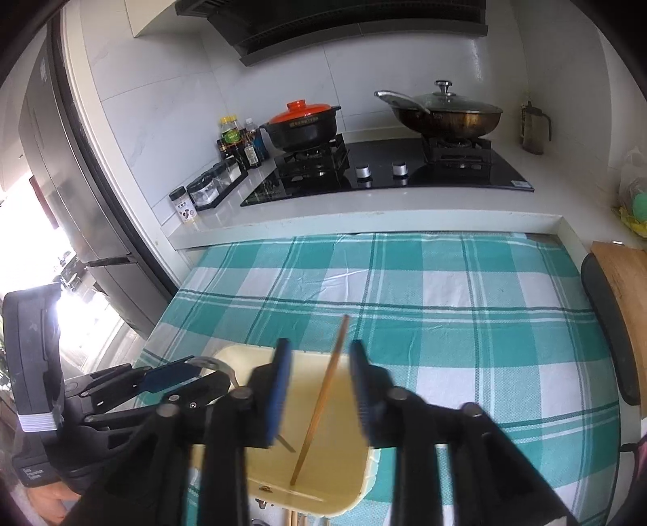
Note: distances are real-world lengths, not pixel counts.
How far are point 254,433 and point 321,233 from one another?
47.7 cm

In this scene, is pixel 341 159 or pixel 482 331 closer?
pixel 482 331

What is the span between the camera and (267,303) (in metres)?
0.432

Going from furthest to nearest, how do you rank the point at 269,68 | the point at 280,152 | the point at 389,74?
the point at 280,152
the point at 269,68
the point at 389,74

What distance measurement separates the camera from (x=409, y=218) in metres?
0.440

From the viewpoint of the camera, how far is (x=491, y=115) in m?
0.385

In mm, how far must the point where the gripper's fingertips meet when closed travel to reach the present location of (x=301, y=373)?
92

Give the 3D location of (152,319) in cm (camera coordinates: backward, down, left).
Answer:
(-110.1, 20.9, 88.4)

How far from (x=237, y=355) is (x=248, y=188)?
2.111ft

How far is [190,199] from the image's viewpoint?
25.82 inches

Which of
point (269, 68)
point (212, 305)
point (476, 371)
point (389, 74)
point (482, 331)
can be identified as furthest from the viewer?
point (269, 68)

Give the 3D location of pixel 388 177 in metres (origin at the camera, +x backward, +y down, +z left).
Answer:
(-0.538, -0.243, -0.165)

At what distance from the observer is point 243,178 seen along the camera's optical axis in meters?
0.836

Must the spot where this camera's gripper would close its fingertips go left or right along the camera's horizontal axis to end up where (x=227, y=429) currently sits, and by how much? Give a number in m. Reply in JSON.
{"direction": "left", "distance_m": 0.027}

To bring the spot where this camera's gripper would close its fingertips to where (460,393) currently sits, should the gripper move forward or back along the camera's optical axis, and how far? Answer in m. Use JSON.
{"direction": "forward", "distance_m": 0.111}

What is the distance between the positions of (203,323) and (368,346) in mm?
311

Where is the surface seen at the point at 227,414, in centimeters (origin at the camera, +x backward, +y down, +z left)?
(-6.5, 4.1, 2.8)

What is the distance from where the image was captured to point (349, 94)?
735mm

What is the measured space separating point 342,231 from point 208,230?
13.81 inches

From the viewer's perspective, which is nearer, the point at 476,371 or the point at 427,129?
the point at 476,371

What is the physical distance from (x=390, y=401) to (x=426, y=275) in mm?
350

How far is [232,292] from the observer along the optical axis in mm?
479

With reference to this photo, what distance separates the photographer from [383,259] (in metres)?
0.433

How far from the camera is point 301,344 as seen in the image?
0.355 metres

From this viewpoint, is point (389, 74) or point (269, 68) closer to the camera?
point (389, 74)

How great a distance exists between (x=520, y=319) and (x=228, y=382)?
0.377 meters

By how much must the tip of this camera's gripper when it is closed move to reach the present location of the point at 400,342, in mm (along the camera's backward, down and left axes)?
(-185, 48, -109)
